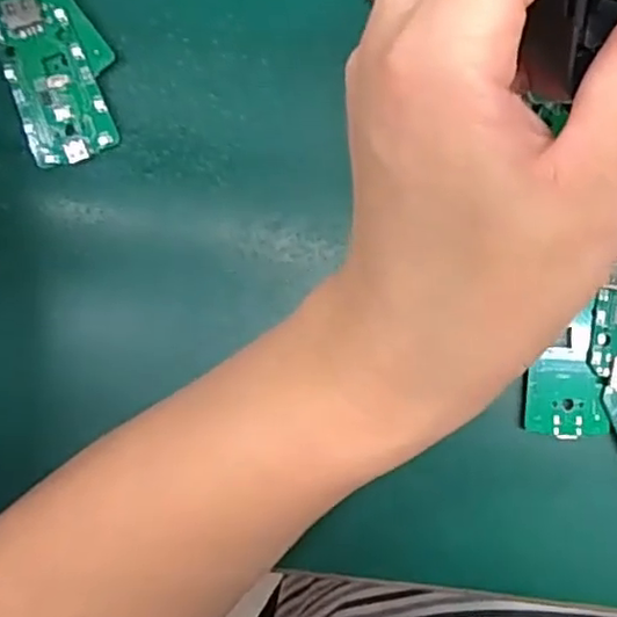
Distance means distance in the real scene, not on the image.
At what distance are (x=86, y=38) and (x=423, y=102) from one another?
0.21 m

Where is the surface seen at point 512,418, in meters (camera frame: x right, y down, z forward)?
(0.078, 0.041, 0.268)

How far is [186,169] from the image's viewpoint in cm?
28.7

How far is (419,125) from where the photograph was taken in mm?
126

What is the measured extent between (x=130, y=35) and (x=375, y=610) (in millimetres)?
293

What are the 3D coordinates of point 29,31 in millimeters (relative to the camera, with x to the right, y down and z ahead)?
(-104, -107, 287)

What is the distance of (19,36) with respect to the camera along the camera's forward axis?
0.29 meters

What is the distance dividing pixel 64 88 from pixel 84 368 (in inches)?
4.33

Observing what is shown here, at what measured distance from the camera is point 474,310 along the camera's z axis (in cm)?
13.8

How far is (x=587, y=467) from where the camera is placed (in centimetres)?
26.5

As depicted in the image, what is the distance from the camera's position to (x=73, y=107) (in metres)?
0.29

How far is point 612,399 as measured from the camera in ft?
0.84

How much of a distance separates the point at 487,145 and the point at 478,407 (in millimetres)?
62

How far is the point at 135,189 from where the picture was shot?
29.0cm

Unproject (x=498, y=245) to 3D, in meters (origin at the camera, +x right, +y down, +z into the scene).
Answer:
(0.036, -0.012, 0.131)

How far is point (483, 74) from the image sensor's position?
0.403 ft
